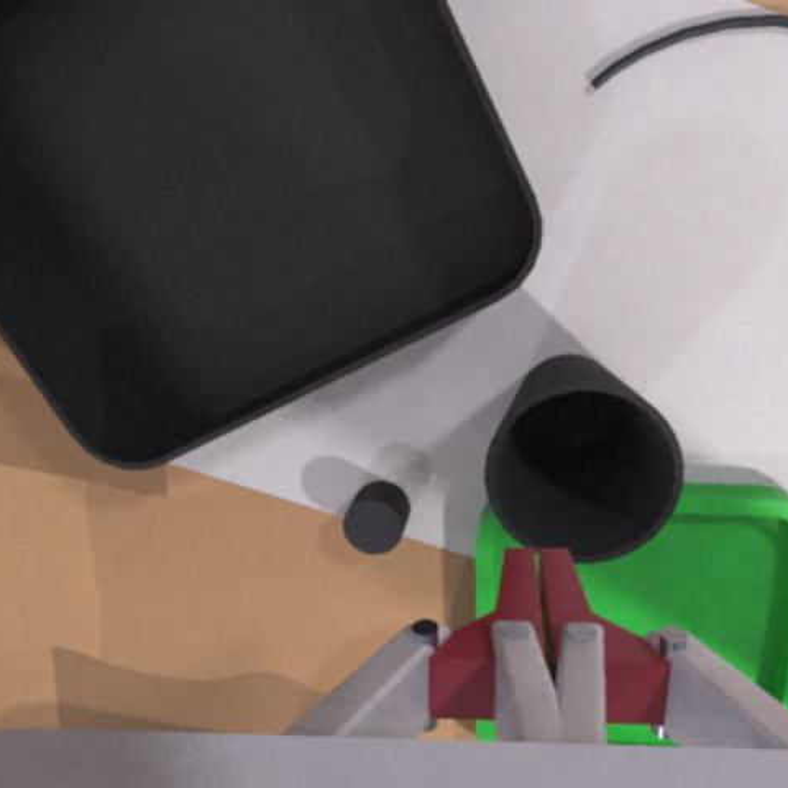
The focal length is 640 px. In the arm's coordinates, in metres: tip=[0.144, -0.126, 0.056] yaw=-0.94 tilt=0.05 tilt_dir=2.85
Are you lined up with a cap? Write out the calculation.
Cap: at (376, 517)
Where the gripper would land: (531, 383)
Offset right in the picture ~ -0.068 m
Offset up in the picture ~ -0.062 m
Picture right, in the arm's axes = (cos(yaw), sin(yaw)) = (cos(-0.94), sin(-0.94)) = (0.590, -0.808)
Picture up, in the arm's axes = (-sin(yaw), cos(yaw)) = (0.808, 0.590)
Move = offset right * picture right + offset up * picture up = -0.068 * (0.590, -0.808) + (-0.062) * (0.808, 0.590) = (-0.090, 0.018) m
New position = tip + move = (0.144, -0.126) + (-0.090, 0.018) = (0.054, -0.108) m
Length of the move = sqrt((-0.090)**2 + 0.018**2) = 0.092 m
Lined up (within 0.02 m)? 0.092 >= 0.02, so no
